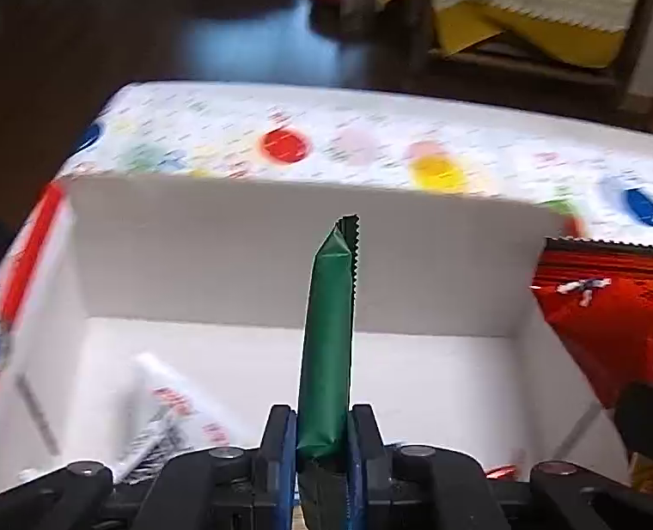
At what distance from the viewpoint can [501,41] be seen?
201.7 cm

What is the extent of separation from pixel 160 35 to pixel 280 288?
2.107m

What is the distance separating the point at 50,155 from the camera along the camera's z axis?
65.48 inches

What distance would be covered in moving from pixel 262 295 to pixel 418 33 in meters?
1.852

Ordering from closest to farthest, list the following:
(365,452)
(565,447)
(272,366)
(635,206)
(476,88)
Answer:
(365,452)
(565,447)
(272,366)
(635,206)
(476,88)

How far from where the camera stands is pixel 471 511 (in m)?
0.081

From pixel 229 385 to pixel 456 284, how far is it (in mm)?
141

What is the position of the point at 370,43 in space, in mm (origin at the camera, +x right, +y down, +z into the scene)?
(165, -822, 2293)

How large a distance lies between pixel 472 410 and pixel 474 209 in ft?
0.385

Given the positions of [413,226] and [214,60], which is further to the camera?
[214,60]

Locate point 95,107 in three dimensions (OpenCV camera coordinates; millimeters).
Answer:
(-705, -482, 1845)

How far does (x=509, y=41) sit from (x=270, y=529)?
7.106 ft

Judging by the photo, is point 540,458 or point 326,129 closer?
point 540,458

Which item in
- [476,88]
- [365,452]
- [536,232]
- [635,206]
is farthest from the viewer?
[476,88]

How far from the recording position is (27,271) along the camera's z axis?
0.878ft

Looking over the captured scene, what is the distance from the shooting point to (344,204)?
12.90 inches

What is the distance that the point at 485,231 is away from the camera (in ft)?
1.111

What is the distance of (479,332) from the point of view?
0.393m

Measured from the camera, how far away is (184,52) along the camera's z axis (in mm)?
2119

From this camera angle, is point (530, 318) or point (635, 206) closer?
point (530, 318)

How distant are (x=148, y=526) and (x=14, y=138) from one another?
189.4 cm

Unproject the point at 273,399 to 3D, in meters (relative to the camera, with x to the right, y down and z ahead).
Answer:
(-0.030, 0.075, 0.355)

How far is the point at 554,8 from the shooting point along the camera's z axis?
1832 mm
